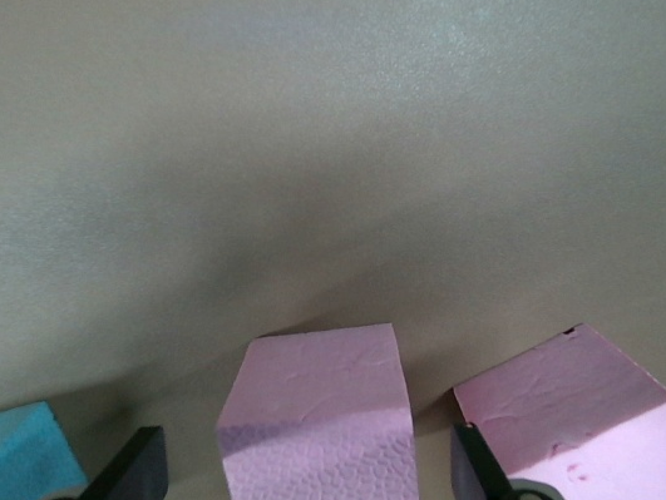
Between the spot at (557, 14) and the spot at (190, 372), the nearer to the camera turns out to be the spot at (557, 14).
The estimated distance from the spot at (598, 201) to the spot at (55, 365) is 23.4 cm.
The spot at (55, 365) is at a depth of 20.9 cm.
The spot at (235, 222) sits 19.0 cm from the camera.
